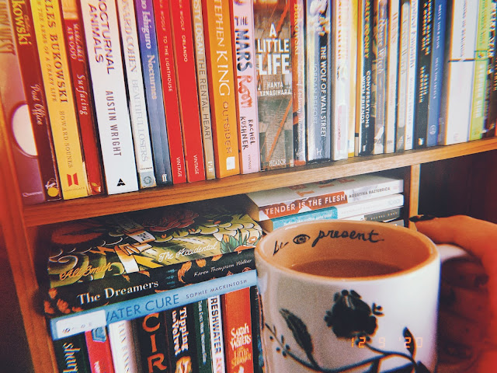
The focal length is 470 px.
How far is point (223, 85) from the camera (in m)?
0.464
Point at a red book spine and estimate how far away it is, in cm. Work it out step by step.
Location: (83, 99)
Opposite edges: (71, 12), (97, 193)
Span in pixels = sqrt((97 - 71)^2 + (193 - 12)^2) = 183 px
Real span: about 16.4 cm
Depth = focal length * real span / span in pixels = 470 * 16.4 / 183 = 42.1 cm
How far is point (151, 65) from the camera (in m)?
0.438
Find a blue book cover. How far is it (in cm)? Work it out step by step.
Location: (148, 304)
Opposite edges: (50, 330), (255, 276)
Span in pixels = sqrt((255 - 50)^2 + (330 - 276)^2) = 212 px
Real span: about 19.9 cm
Depth = focal length * real span / span in pixels = 470 * 19.9 / 212 = 44.1 cm
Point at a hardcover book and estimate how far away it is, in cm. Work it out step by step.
Location: (146, 241)
Opposite edges: (50, 256), (256, 224)
Span in pixels = sqrt((256 - 50)^2 + (256 - 224)^2) = 208 px
Real span: about 20.8 cm
Depth = focal length * real span / span in pixels = 470 * 20.8 / 208 = 47.0 cm
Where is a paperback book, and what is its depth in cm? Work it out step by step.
Location: (318, 196)
Opposite edges: (246, 207), (403, 182)
Span in pixels = sqrt((403 - 246)^2 + (207 - 182)^2) = 159 px
Real span: about 18.4 cm
Depth = focal length * real span / span in pixels = 470 * 18.4 / 159 = 54.4 cm
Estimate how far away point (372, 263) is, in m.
0.318
